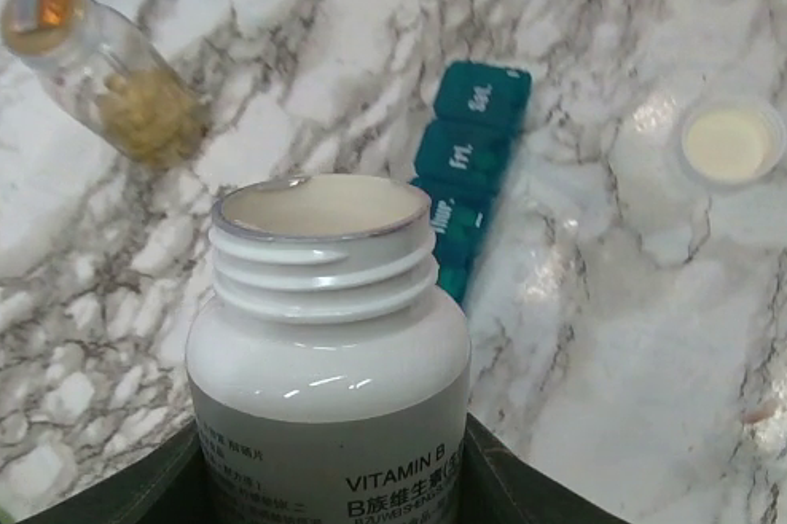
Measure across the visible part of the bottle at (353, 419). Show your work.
Real span ≈ 4.5 cm
Endpoints: (196, 419), (464, 419)
Span in the image = 464 - 196 = 268 px
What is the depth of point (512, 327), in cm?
27.8
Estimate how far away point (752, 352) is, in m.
0.254
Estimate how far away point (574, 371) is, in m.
0.269
